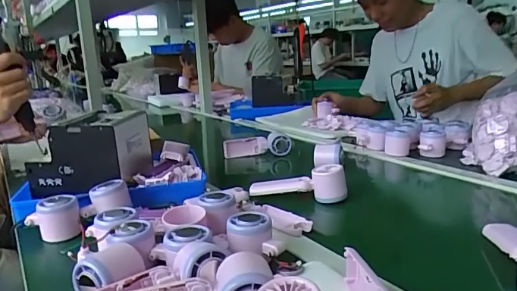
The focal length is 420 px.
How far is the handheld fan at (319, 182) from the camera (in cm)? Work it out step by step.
Endpoints: (249, 194), (345, 178)
True size ~ 17.3 cm
Size in the image = sqrt((345 - 249)**2 + (194 - 178)**2) = 97 px
Distance from the camera = focal length * true size / size in the image = 420 * 17.3 / 97 = 74.9 cm
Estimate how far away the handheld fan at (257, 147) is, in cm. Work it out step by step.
Endpoints: (223, 146), (292, 143)
True size ~ 17.3 cm
Size in the image = sqrt((292 - 223)**2 + (146 - 143)**2) = 69 px
Distance from the camera = focal length * true size / size in the image = 420 * 17.3 / 69 = 105.3 cm
